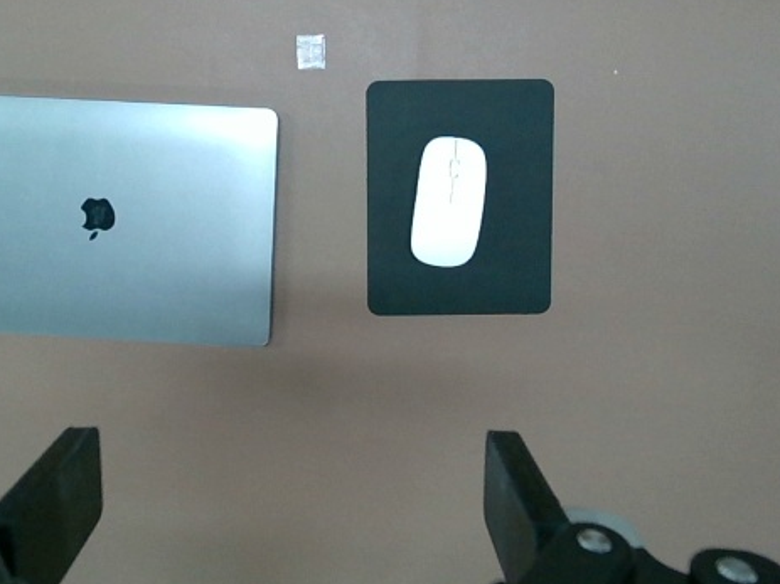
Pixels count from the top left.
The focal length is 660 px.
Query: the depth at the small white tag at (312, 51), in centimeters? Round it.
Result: 57
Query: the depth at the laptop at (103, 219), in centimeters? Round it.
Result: 57
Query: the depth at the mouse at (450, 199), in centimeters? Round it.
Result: 57
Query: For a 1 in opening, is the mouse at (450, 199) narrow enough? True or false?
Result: False
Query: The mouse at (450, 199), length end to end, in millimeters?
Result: 114
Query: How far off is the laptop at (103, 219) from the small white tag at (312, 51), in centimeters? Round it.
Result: 23
